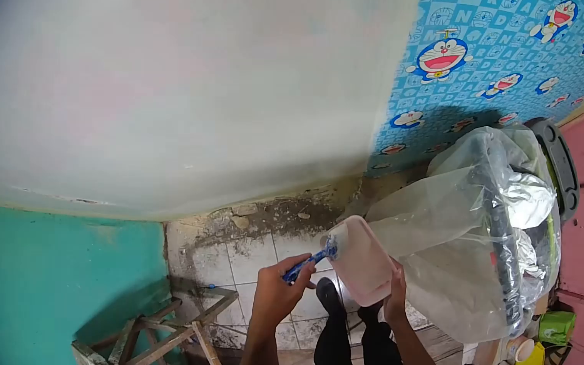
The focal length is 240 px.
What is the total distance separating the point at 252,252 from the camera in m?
1.321

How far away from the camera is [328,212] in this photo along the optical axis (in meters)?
1.256

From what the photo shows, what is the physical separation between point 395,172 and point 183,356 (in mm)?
1877

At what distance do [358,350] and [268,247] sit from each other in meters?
0.793

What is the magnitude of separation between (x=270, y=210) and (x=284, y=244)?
8.12 inches

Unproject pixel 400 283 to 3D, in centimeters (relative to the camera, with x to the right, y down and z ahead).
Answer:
(21.9, 20.6, 41.5)

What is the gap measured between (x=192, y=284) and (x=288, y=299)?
53.55 inches

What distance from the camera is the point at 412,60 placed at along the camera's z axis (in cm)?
29.2

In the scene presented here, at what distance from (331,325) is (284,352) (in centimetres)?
43.2

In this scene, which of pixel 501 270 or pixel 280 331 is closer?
pixel 501 270

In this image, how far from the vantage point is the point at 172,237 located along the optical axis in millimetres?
1474

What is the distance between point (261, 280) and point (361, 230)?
279 millimetres

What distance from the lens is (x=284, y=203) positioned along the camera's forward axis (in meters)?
1.311

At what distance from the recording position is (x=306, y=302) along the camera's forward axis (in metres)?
1.189

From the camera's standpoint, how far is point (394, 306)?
39.9 cm

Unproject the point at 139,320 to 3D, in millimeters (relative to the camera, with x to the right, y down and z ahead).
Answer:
(-854, 742, 933)

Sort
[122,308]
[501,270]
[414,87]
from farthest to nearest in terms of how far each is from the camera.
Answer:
[122,308] → [414,87] → [501,270]

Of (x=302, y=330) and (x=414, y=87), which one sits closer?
(x=414, y=87)

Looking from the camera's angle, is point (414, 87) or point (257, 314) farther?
point (414, 87)

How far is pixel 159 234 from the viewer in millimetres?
1372

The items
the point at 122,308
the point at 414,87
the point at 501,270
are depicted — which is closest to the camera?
the point at 501,270

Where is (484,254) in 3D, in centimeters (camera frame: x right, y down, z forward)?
(31.7, 11.9, 28.3)

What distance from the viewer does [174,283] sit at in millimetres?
1407
